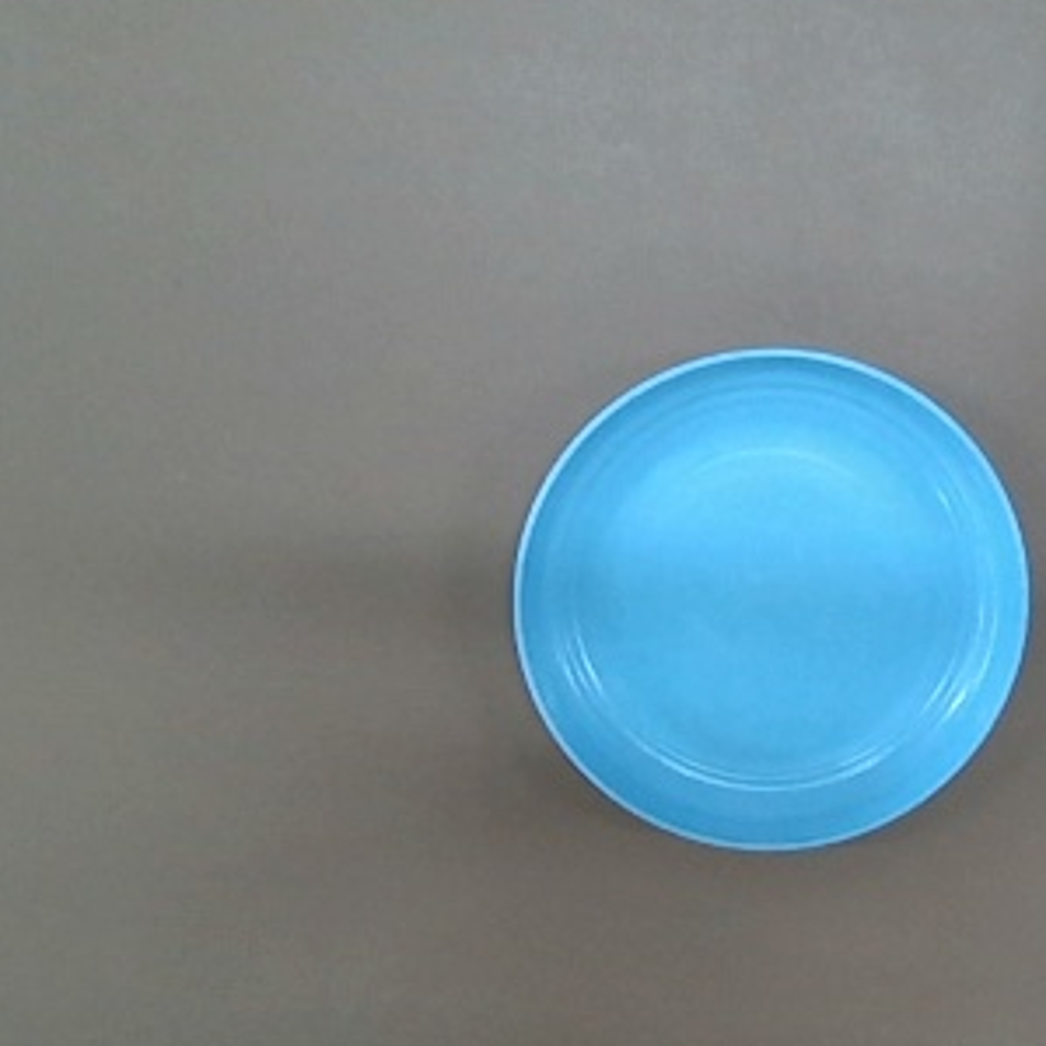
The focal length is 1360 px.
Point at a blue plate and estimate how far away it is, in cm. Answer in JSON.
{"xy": [771, 596], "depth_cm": 53.8}
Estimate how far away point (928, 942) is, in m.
0.573
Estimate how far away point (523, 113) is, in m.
0.507
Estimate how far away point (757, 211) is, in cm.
51.5
